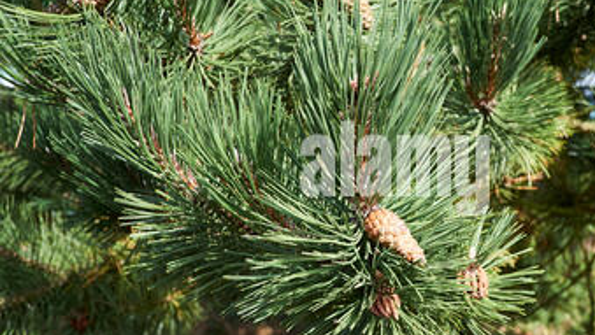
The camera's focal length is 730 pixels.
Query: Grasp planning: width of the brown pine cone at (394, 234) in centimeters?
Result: About 2.4 centimeters.
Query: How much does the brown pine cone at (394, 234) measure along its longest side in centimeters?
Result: About 6.0 centimeters.
